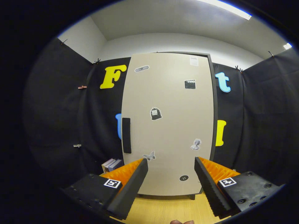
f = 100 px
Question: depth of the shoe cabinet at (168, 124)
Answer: 31.1 centimeters

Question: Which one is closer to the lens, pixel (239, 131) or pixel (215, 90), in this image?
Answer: pixel (215, 90)

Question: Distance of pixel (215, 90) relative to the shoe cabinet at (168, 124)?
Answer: 22.9 centimeters

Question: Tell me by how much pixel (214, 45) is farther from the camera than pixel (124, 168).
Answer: 78.6 centimeters

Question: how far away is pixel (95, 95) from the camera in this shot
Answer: 90.8 centimeters

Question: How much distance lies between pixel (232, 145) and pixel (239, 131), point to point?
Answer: 19.0 centimeters

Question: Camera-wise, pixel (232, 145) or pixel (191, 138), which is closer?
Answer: pixel (191, 138)

